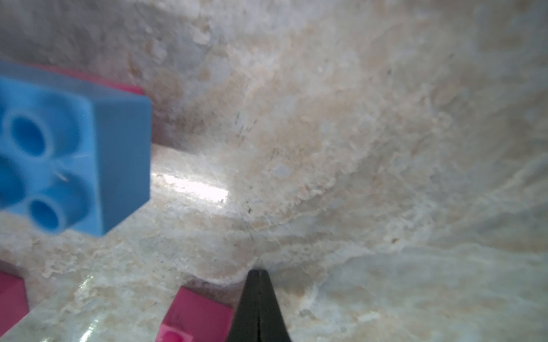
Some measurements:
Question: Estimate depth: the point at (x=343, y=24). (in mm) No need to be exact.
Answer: 60

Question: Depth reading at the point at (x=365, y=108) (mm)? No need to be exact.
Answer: 67

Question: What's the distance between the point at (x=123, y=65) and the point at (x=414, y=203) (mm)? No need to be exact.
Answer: 122

